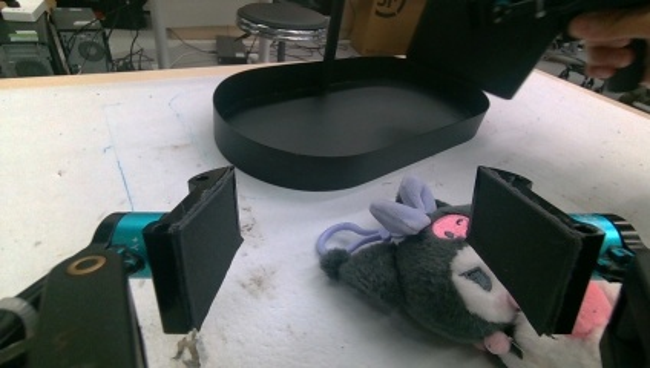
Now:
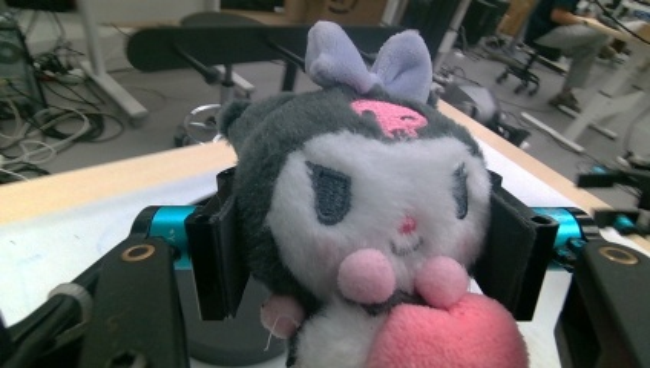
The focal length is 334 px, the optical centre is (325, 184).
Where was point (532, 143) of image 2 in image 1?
hidden
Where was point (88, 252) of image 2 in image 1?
[161, 106]
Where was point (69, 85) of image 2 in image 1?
hidden
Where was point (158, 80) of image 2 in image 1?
hidden
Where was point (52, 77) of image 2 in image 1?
hidden
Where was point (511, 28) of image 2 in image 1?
hidden
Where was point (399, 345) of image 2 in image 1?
out of view
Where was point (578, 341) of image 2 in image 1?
on the gripper
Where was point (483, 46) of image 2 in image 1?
hidden
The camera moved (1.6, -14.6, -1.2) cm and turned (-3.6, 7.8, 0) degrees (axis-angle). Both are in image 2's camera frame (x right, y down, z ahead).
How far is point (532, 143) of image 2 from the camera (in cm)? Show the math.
In image 1: hidden, so can't triangulate
Depth by eye ~ 252.4 cm
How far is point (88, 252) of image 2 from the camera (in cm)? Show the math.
In image 1: (161, 106)
Lens distortion: small
Without the rotation = (161, 106) rotated by (3.6, -7.8, 0) degrees = (96, 76)
Disparity in y = 76 - 252 = -176 px
Pixels from centre = 76 - 184 = -108 px
Depth = (focal length * move down - pixels from centre * move ahead) / disparity = (334 * (-14.6) - (-108) * (-1.2)) / (-176) = (-4876.4 - 129.6) / (-176) = -5006 / (-176) = 28.4 cm
